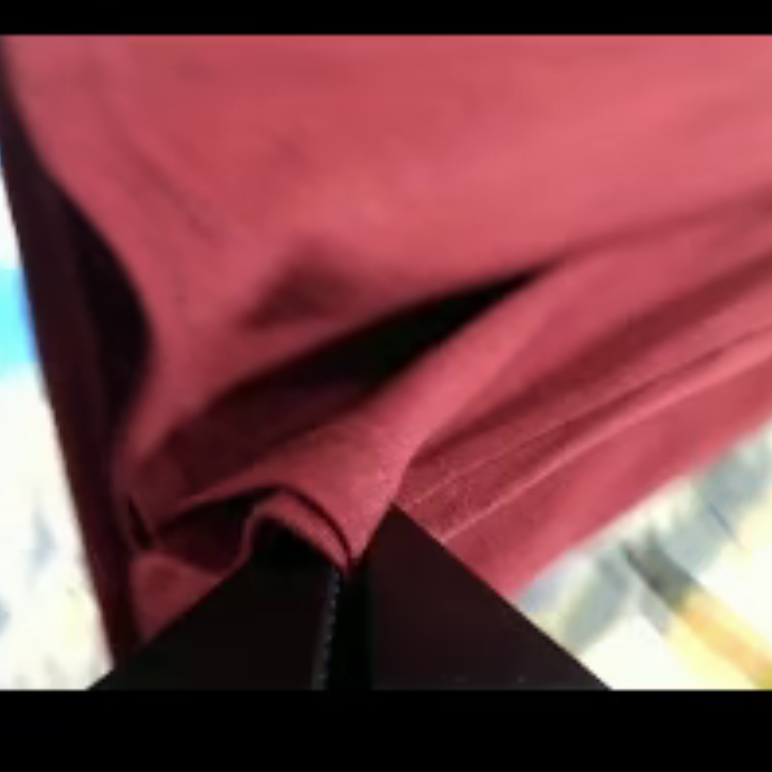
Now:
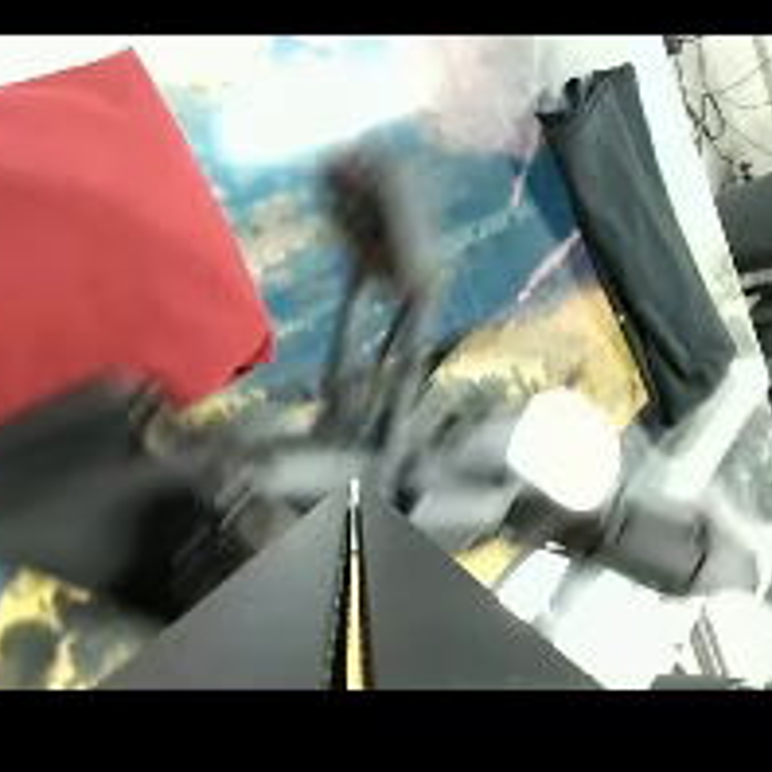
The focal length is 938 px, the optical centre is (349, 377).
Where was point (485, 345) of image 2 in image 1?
out of view
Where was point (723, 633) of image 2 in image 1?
out of view
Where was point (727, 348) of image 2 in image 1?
out of view
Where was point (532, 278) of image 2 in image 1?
out of view
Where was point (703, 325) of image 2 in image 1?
out of view
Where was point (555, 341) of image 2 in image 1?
out of view
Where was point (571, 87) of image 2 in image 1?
out of view
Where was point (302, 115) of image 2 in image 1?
out of view
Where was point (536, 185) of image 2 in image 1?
out of view
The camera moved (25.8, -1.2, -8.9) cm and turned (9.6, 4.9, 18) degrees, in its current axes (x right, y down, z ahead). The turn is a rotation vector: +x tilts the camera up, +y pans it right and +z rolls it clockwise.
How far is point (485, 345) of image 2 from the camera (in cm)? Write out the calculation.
In image 1: out of view, so can't triangulate
Estimated depth ≈ 76.8 cm
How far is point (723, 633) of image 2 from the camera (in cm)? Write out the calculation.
In image 1: out of view, so can't triangulate
Estimated depth ≈ 99.4 cm
